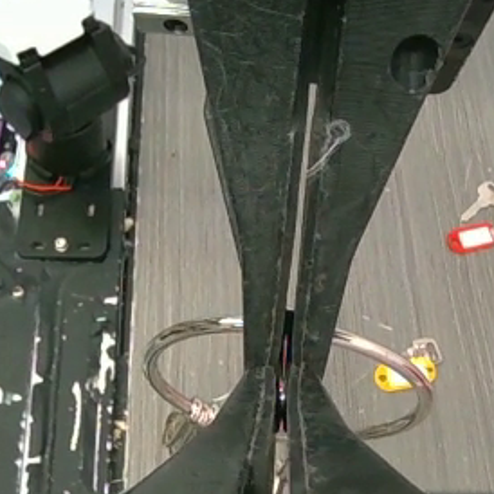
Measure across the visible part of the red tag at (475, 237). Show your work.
Actual size ~ 4.3 cm
Endpoints: (447, 243), (493, 234)
Size in pixels = sqrt((493 - 447)**2 + (243 - 234)**2) = 47 px
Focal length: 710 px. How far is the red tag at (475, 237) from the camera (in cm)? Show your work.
Depth = focal length * actual size / size in pixels = 710 * 4.3 / 47 = 65.0 cm
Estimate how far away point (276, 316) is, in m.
0.144
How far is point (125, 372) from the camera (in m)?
0.528
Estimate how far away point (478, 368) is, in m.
0.565
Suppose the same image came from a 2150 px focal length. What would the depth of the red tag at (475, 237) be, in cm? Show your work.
Depth = focal length * actual size / size in pixels = 2150 * 4.3 / 47 = 196.7 cm
